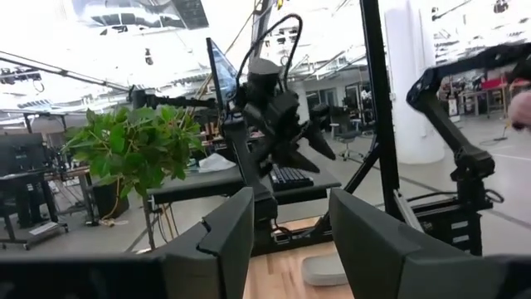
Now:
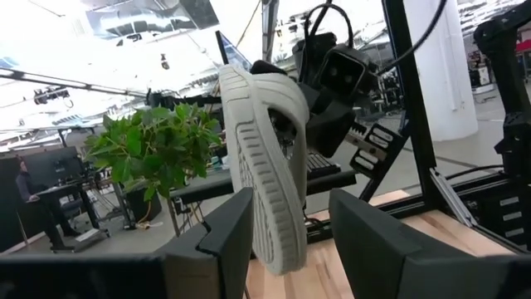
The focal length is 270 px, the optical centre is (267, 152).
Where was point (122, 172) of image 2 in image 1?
[102, 167]
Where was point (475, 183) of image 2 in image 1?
[431, 206]
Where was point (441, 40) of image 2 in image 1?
[417, 70]
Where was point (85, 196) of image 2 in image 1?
[47, 187]
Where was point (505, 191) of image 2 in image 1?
[457, 215]
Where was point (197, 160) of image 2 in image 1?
[176, 162]
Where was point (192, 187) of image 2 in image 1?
[167, 187]
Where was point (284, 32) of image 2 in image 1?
[272, 43]
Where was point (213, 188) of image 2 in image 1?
[189, 189]
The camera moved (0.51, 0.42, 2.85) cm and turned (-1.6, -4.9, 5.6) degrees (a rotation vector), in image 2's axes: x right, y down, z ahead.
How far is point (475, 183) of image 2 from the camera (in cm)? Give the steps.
Match in image 1: (431, 206)
Lens distortion: small
Corrected for the turn = (431, 206) rotated by (1.6, 4.9, -5.6) degrees = (468, 183)
Shift in x = 468 - 475 = -7 px, too small to triangulate
Depth by eye ≈ 68.4 cm
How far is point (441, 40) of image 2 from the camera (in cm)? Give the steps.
Match in image 1: (417, 70)
Lens distortion: small
Corrected for the turn = (417, 70) rotated by (1.6, 4.9, -5.6) degrees = (441, 41)
Shift in y = 41 - 40 = 1 px, too small to triangulate
Depth by eye ≈ 336.5 cm
